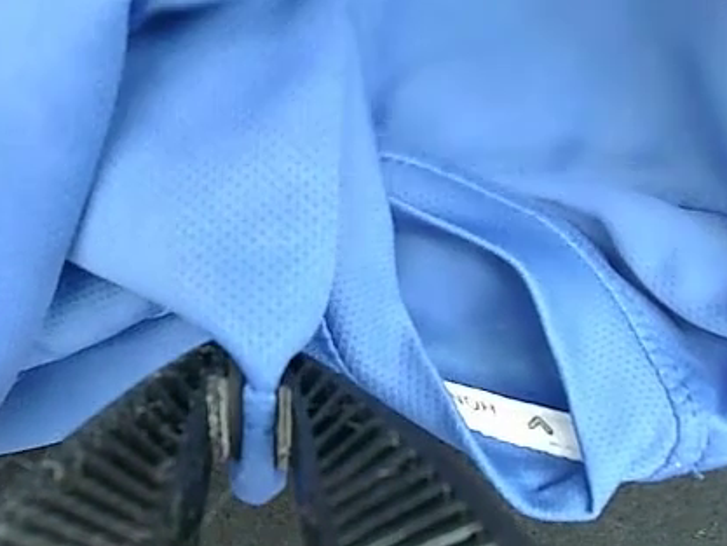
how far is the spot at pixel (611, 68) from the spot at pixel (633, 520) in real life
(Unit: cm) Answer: 12.6 centimeters
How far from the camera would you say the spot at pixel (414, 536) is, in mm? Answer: 93 millimeters
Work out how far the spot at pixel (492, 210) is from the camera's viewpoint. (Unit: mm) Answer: 166 millimeters
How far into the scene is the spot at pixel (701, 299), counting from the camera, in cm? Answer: 17.4 centimeters
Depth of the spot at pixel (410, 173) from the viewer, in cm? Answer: 16.2 centimeters
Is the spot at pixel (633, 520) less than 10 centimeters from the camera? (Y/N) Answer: N
